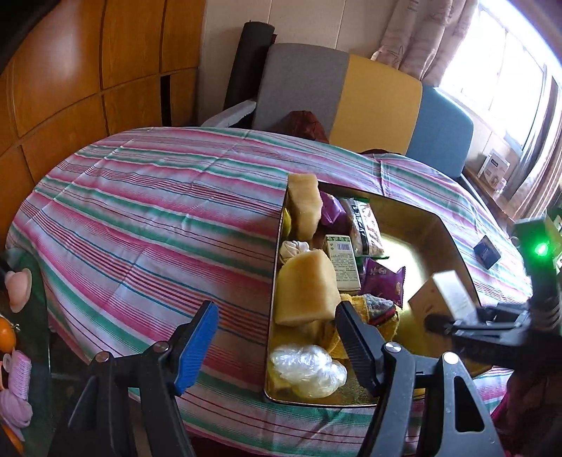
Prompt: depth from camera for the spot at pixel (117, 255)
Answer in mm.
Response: 231 mm or so.

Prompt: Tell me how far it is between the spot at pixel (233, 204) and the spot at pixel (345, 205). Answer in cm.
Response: Estimated: 16.7 cm.

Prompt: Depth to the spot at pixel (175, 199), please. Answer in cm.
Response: 31.7 cm.

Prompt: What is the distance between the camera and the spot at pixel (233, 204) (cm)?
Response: Its depth is about 32.4 cm.

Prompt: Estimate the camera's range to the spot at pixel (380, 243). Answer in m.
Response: Looks like 0.261 m.

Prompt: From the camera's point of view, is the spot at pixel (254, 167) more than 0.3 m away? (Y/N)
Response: Y

